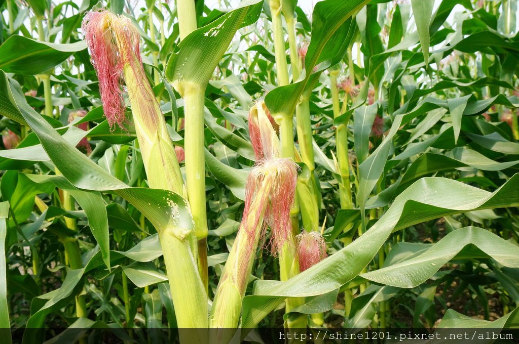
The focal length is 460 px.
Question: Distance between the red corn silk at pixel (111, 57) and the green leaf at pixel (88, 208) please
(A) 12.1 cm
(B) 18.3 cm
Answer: B

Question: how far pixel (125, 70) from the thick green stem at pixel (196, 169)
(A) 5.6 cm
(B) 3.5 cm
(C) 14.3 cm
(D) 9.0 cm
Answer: C

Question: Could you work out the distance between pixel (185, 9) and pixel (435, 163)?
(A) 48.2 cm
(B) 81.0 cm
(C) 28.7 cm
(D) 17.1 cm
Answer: A

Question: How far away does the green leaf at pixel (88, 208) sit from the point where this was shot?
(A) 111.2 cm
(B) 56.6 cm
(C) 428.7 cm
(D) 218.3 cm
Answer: B

